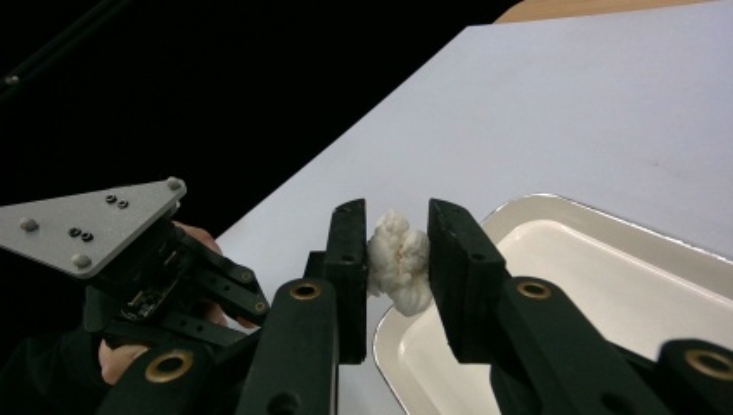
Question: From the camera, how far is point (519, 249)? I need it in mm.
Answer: 238

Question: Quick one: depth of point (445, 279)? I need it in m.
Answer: 0.086

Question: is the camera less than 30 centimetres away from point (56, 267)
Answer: Yes

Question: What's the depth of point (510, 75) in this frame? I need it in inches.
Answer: 15.7

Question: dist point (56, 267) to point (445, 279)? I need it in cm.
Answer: 17.0

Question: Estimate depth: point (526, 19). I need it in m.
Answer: 0.508

